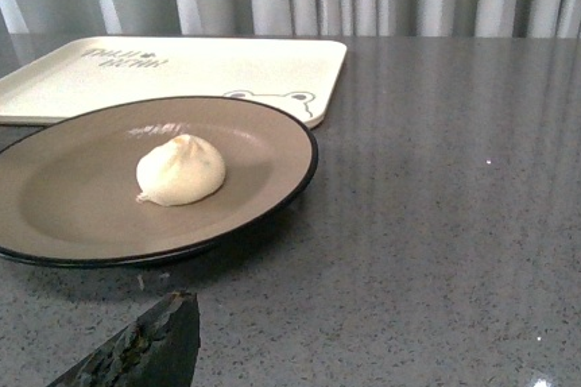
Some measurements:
How far is it, along the gripper's heading, from the fingertips to the plate at (54, 202)? Measure in millimetres.
=> 223 millimeters
Give me the side offset to the plate at (54, 202), measured from the fingertips. Measure in millimetres.
=> left by 212 millimeters
